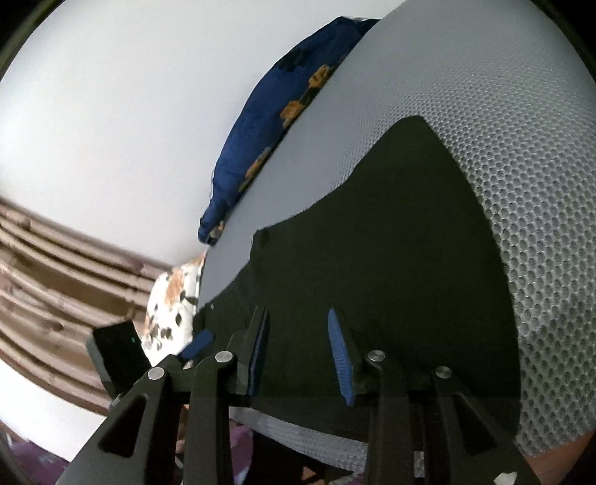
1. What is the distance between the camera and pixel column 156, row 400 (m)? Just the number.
0.052
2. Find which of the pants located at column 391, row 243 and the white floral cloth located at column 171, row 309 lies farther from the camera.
white floral cloth
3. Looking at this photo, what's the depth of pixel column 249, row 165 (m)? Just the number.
0.531
